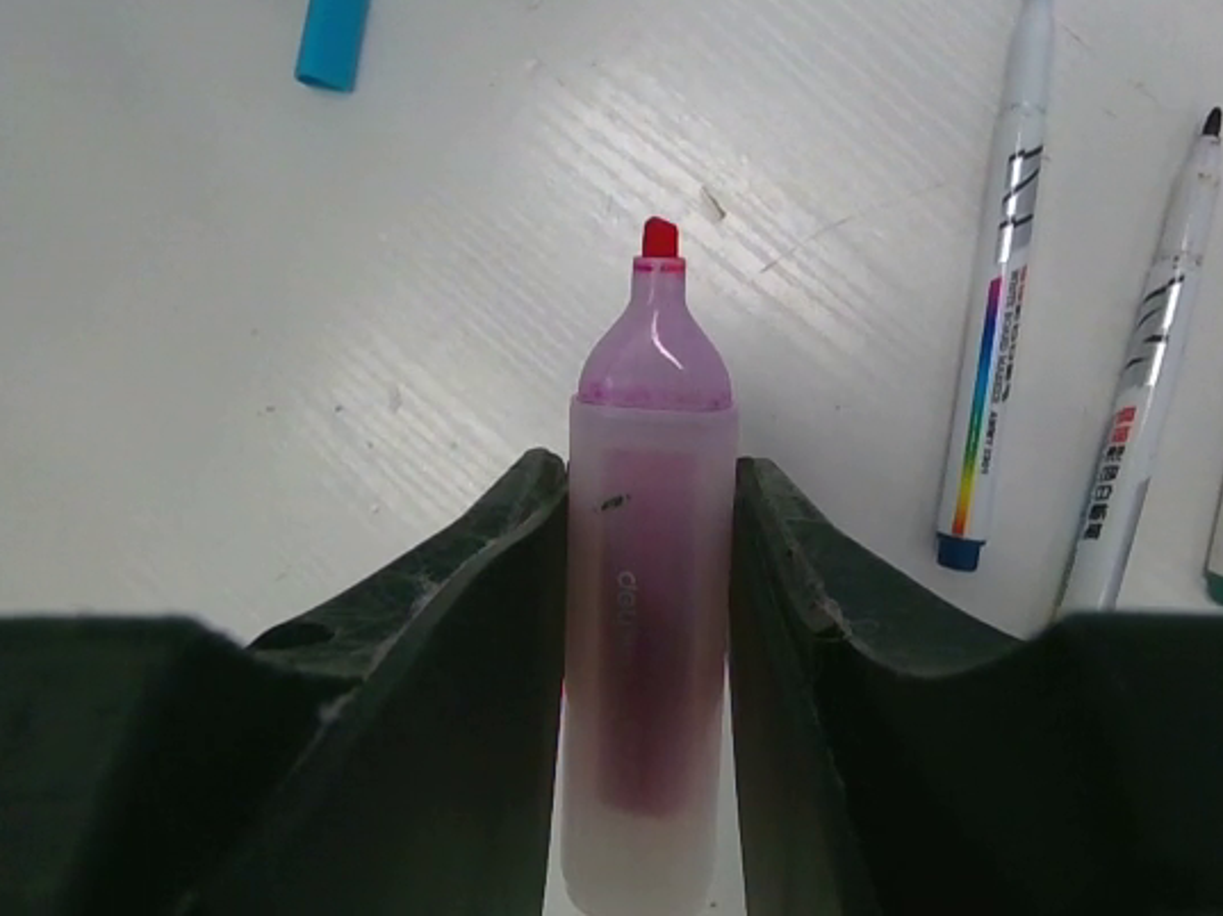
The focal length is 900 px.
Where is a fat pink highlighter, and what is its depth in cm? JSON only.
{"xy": [652, 415], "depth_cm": 12.9}
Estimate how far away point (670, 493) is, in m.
0.128
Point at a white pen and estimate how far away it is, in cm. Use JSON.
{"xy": [1000, 265], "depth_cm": 19.3}
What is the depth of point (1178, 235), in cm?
19.1
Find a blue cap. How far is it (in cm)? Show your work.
Location: (333, 33)
Endpoints: (307, 15), (363, 25)
Size in the image = √((363 - 307)² + (25 - 15)²) = 57 px
Actual size ≈ 1.2 cm
Depth = focal length · actual size / size in the image = 900 · 1.2 / 57 = 18.9 cm
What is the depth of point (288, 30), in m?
0.214
